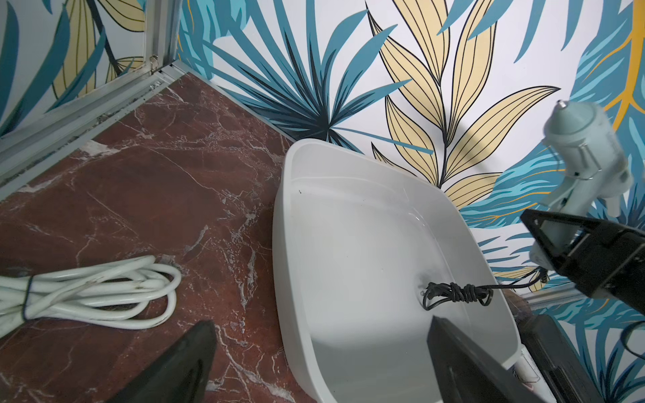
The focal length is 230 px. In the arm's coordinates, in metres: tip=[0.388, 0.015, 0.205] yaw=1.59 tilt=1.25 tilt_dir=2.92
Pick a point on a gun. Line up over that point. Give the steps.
Gun: at (579, 139)
Spot straight below the gripper: (206, 370)
Error right in the picture ~ 0.249 m
Error up in the picture ~ 0.178 m
Picture right, in the arm's axes = (cos(yaw), sin(yaw)) = (cos(1.59), sin(1.59)) = (-0.019, 1.000)
Picture up, in the arm's axes = (-sin(yaw), cos(yaw)) = (-1.000, -0.019)
Move = error right * picture right + error up * picture up = 0.249 * (-0.019, 1.000) + 0.178 * (-1.000, -0.019) = (-0.183, 0.246) m
Goal = tip + move = (0.388, 0.015) + (-0.183, 0.246) = (0.205, 0.261) m
Distance to move = sqrt((-0.183)**2 + 0.246**2) = 0.307 m
Already lined up (within 0.02 m)? 0.307 >= 0.02, so no
